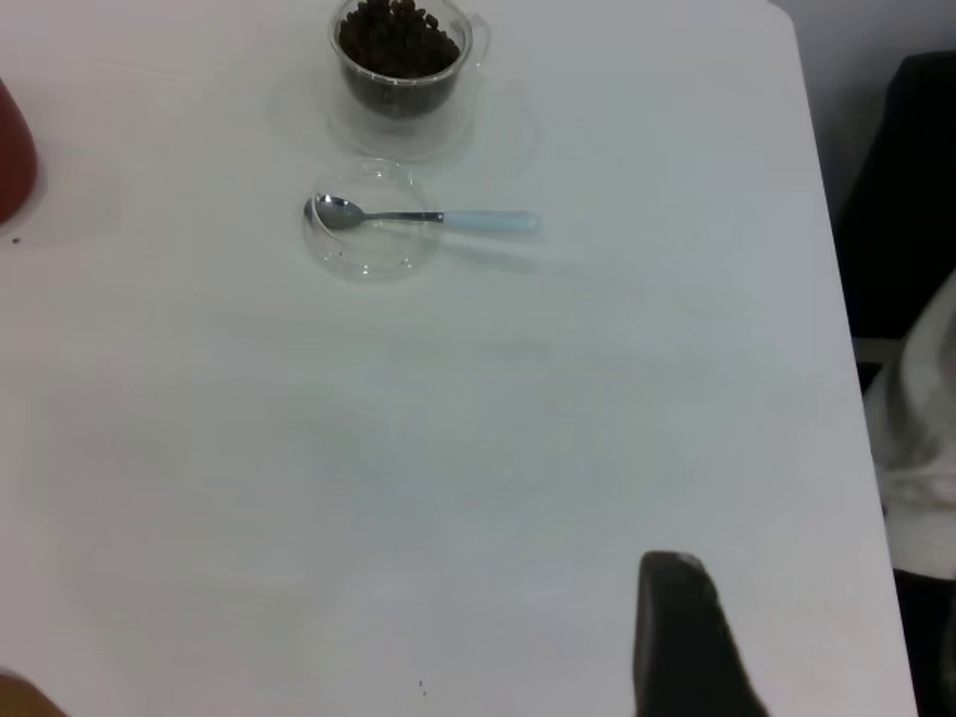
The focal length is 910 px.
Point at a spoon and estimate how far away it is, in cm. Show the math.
Pixel: (336, 212)
Opposite edges: (303, 209), (535, 230)
Apparent size = √((535 - 303)² + (230 - 209)²) = 233 px
True size ≈ 14.7 cm
Distance from the camera = focal length · true size / apparent size = 910 · 14.7 / 233 = 57.4 cm
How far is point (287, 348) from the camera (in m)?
0.520
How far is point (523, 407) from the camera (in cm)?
51.8
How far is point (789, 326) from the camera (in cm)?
56.8
